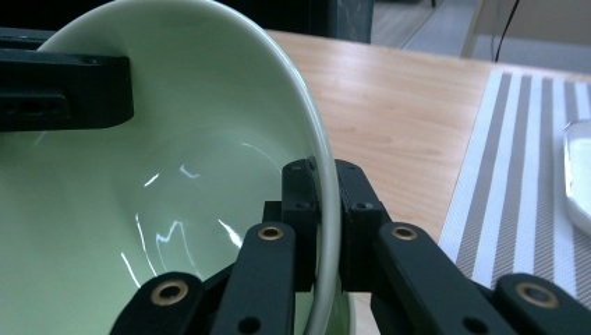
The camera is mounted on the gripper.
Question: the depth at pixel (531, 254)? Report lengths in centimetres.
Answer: 21 centimetres

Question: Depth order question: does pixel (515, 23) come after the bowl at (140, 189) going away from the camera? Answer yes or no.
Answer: Yes

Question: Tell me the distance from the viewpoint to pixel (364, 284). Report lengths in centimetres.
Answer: 8 centimetres

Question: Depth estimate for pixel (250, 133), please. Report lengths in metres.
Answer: 0.16 metres

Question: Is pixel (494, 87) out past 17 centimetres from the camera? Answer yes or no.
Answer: Yes

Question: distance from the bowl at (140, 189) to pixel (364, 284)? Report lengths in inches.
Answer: 5 inches

